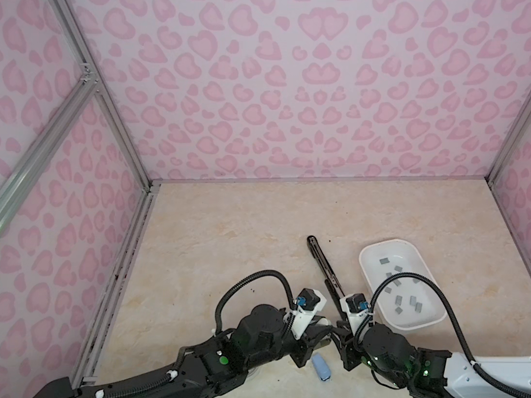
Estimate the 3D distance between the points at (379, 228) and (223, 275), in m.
0.483
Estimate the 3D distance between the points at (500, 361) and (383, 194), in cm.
71.1
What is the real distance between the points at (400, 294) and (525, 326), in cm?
31.3
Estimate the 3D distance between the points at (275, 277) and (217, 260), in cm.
47.4
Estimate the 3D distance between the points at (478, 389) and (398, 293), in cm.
42.1
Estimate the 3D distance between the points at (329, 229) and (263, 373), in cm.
45.2
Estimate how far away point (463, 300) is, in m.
0.958
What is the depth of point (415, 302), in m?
0.941
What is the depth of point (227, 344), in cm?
63.5
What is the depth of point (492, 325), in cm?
91.3
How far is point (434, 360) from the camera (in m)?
0.622
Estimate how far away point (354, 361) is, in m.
0.728
